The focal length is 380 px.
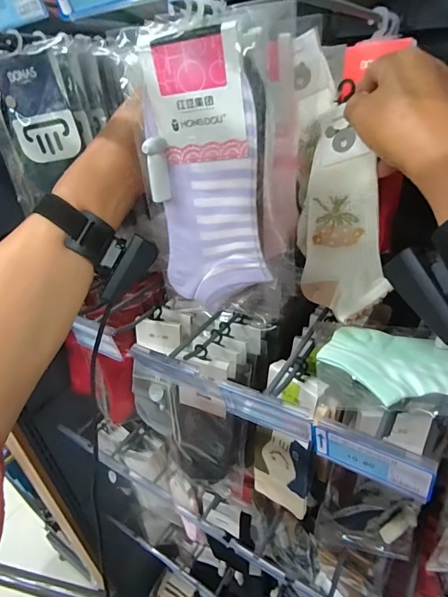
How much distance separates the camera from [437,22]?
38.7 centimetres

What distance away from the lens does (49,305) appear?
30.8cm

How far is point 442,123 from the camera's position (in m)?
0.226

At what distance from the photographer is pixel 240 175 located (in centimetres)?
29.3

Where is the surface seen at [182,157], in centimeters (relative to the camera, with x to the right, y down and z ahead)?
(-3.3, -11.1, 29.7)

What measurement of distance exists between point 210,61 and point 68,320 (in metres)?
0.232

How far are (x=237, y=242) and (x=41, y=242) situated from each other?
0.520ft

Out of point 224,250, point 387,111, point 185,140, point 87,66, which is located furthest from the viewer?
point 87,66

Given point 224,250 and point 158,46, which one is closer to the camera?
point 158,46

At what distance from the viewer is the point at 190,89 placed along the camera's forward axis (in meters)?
0.270

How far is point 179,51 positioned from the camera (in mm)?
259

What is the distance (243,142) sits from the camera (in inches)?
10.95

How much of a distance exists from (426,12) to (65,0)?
36.0cm

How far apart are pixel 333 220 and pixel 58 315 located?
0.264 metres

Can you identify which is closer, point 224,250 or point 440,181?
point 440,181

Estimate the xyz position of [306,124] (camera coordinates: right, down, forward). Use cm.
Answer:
(8.1, -17.2, 37.4)

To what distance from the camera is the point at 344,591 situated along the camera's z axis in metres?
0.552

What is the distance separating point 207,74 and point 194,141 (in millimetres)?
46

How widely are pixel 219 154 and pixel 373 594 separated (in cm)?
58.6

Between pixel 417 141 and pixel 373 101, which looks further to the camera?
pixel 373 101

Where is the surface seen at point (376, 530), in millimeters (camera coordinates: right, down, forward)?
(176, 267, 437)

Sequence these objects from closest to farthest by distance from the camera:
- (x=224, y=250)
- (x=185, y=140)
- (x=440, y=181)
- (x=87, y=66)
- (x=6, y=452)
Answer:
(x=440, y=181) → (x=185, y=140) → (x=224, y=250) → (x=87, y=66) → (x=6, y=452)

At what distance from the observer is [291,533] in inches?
23.76
